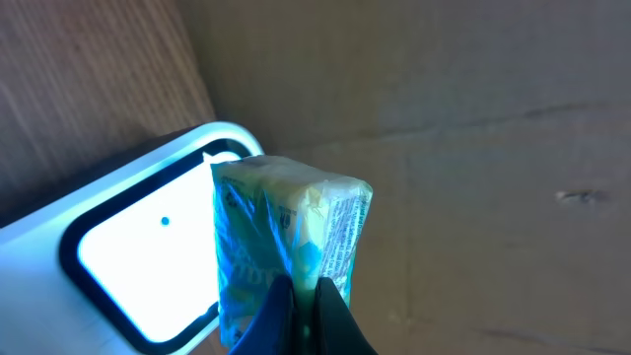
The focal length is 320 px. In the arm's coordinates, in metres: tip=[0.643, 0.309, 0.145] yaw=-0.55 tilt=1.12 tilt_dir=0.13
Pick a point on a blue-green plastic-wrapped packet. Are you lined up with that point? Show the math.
Blue-green plastic-wrapped packet: pixel (292, 207)
Where the gripper would land if lowered vertically: (243, 284)
Error right in the image ≈ -0.015 m, after correcting for the viewing angle (in raw pixels, the point is right of the landing spot)
Error up in the image ≈ 0.023 m
Image right, in the arm's axes = (cos(yaw), sin(yaw)) = (cos(-0.55), sin(-0.55)) = (0.853, -0.523)
Image up, in the arm's axes = (-sin(yaw), cos(yaw)) = (0.523, 0.853)
Move = error right × image right + error up × image up = -0.015 × (0.853, -0.523) + 0.023 × (0.523, 0.853) = (-0.001, 0.027) m
New position = tip + move = (0.643, 0.309) + (-0.001, 0.027) = (0.642, 0.336) m
Distance to move = √((-0.001)² + 0.027²) = 0.027 m
Lined up (within 0.02 m)? 0.027 ≥ 0.02, so no
